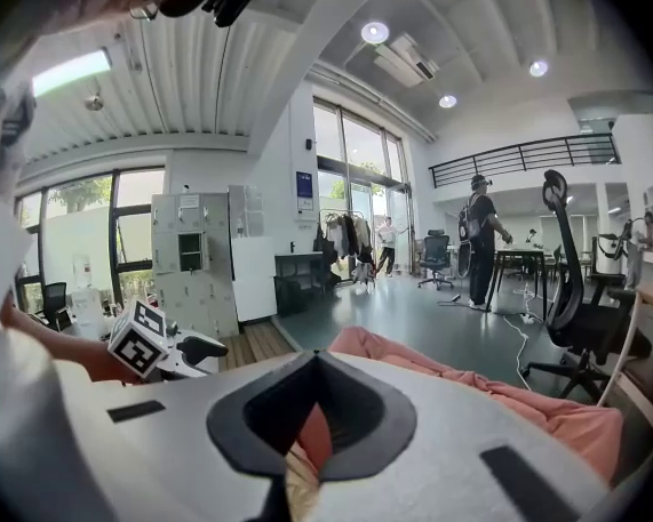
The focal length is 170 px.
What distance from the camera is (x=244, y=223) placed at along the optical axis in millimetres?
1991

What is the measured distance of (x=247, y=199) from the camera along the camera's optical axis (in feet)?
6.619

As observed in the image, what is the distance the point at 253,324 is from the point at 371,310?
1547 mm

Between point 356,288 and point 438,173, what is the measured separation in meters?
5.452

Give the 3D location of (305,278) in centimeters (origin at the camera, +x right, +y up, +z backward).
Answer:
(-34.8, -29.0, -289.2)

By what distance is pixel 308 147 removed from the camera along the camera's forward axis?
9.511 feet

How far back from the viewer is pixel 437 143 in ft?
16.676

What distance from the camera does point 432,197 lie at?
221.34 inches

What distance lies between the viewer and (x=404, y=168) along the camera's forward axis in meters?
5.128

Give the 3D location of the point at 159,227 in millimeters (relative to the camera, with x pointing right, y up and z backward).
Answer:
(-1860, 393, -1443)

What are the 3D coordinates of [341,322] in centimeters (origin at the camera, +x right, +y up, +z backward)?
(17.1, -69.1, -186.4)

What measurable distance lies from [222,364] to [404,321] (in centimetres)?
192.1

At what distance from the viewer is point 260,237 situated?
2.044 m

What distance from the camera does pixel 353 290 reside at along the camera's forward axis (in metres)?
3.270

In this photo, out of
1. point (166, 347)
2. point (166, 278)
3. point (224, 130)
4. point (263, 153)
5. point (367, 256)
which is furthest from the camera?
point (367, 256)

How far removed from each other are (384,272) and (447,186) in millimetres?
3906

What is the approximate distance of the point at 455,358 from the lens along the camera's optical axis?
1026 mm

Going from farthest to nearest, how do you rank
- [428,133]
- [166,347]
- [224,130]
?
[428,133]
[224,130]
[166,347]

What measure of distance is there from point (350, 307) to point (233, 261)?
5.377ft

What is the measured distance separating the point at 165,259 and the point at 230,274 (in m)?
0.788

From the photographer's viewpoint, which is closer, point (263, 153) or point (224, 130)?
point (224, 130)

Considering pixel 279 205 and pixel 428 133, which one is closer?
pixel 279 205
